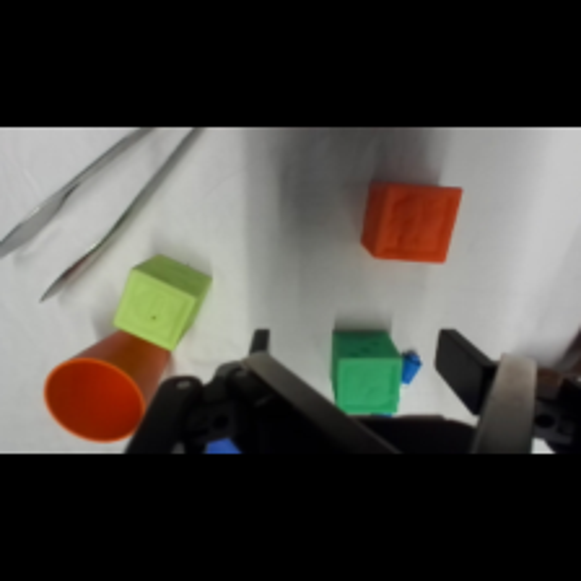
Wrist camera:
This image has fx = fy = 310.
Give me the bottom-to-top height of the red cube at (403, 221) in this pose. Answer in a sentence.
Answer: The red cube at (403, 221) stands 5.2 cm high.
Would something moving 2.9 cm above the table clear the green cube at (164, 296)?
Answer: No
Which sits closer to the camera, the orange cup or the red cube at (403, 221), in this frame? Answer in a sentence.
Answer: Looking at the orange cup and the red cube at (403, 221), the camera sits closer to the red cube.
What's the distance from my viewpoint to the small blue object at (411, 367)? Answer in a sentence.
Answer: The depth of the small blue object at (411, 367) is 30.5 cm.
